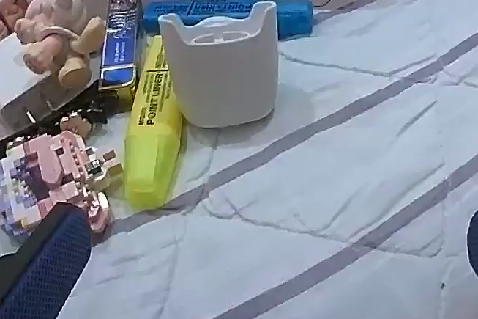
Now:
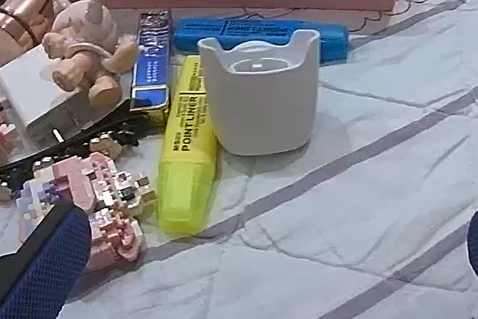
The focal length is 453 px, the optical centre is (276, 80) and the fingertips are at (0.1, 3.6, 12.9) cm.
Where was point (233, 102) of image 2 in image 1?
[194, 74]
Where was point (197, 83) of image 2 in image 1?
[163, 61]
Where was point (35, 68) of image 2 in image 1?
[9, 54]
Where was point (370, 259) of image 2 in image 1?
[334, 225]
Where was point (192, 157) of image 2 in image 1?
[156, 130]
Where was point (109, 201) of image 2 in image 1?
[76, 174]
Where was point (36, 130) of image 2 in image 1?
[11, 114]
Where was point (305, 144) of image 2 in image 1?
[268, 115]
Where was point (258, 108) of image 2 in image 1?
[218, 80]
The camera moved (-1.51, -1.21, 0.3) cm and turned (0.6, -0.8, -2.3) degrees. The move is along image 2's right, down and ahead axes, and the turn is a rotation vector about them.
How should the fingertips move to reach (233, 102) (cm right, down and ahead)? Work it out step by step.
Match in image 1: (194, 74)
Lens distortion: small
With the camera's turn undone = (194, 74) rotated by (-0.6, 0.8, 2.3) degrees = (201, 76)
Parallax in x = 201 − 233 = -32 px
Pixels from centre = 201 − 276 = -75 px
Depth = (focal length × move right − pixels from centre × move ahead) ÷ parallax = (453 × (-1.51) − (-75) × 0.3) ÷ (-32) = (-684.03 − (-22.5)) ÷ (-32) = -661.53 ÷ (-32) = 20.7 cm
Right of the camera = (x − centre x) × depth ÷ focal length = (233 − 276) × 20.7 ÷ 453 = -2.0 cm
Down from the camera = (y − centre y) × depth ÷ focal length = (102 − 80) × 20.7 ÷ 453 = 1.0 cm
Offset = (right, down, depth) − fingertips = (-2.0, 1.0, 20.7) − (0.1, 3.6, 12.9) = (-2.1, -2.6, 7.8) cm
Is that point where the fingertips would close? no
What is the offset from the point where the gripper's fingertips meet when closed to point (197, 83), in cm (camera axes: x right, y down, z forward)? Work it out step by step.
Match in image 1: (163, 61)
Lens distortion: small
With the camera's turn undone = (163, 61) rotated by (-0.6, 0.8, 2.3) degrees = (170, 61)
Parallax in x = 170 − 197 = -27 px
Pixels from centre = 170 − 276 = -106 px
Depth = (focal length × move right − pixels from centre × move ahead) ÷ parallax = (453 × (-1.51) − (-106) × 0.3) ÷ (-27) = (-684.03 − (-31.8)) ÷ (-27) = -652.23 ÷ (-27) = 24.2 cm
Right of the camera = (x − centre x) × depth ÷ focal length = (197 − 276) × 24.2 ÷ 453 = -4.2 cm
Down from the camera = (y − centre y) × depth ÷ focal length = (83 − 80) × 24.2 ÷ 453 = 0.2 cm
Offset = (right, down, depth) − fingertips = (-4.2, 0.2, 24.2) − (0.1, 3.6, 12.9) = (-4.3, -3.4, 11.3) cm
Is that point where the fingertips would close? no
